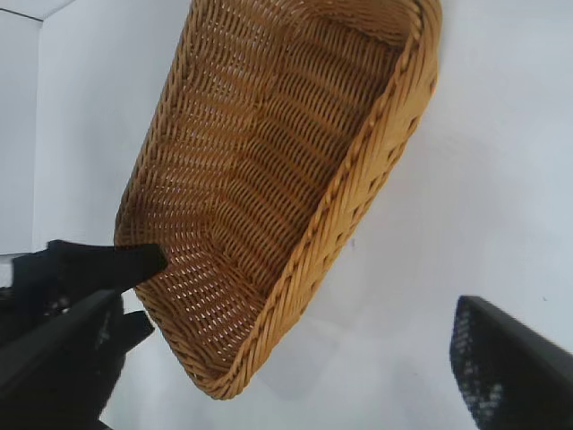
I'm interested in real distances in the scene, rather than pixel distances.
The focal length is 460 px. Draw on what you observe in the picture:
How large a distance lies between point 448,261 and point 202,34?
0.231m

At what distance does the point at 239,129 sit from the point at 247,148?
0.018 m

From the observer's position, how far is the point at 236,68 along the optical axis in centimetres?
36.0

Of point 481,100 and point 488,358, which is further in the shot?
point 481,100

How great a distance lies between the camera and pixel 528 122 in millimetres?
258

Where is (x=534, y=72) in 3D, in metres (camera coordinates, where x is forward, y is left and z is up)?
(0.257, -0.136, 0.077)

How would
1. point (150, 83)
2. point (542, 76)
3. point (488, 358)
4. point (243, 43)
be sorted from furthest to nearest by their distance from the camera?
1. point (150, 83)
2. point (243, 43)
3. point (542, 76)
4. point (488, 358)

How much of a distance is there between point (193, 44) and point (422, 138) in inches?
6.93

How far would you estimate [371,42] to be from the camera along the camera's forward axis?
32.1cm

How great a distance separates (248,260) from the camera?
40.2 centimetres

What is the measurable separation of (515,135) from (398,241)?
9.4 cm

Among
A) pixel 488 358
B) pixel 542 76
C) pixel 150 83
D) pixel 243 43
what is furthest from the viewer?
pixel 150 83

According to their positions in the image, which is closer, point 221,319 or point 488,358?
point 488,358

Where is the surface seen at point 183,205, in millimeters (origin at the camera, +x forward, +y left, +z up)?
(408, 93, 5)

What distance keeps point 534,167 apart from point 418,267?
8.9cm

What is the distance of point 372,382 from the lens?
322mm

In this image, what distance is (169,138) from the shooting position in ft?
1.202

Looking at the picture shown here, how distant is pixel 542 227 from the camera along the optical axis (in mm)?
256

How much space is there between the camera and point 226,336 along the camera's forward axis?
347 millimetres

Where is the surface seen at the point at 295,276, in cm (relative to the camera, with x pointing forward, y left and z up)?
(26.3, -0.4, -3.7)

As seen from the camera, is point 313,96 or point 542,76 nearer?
point 542,76

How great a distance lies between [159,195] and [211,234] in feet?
0.209

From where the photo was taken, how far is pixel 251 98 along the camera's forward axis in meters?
0.380
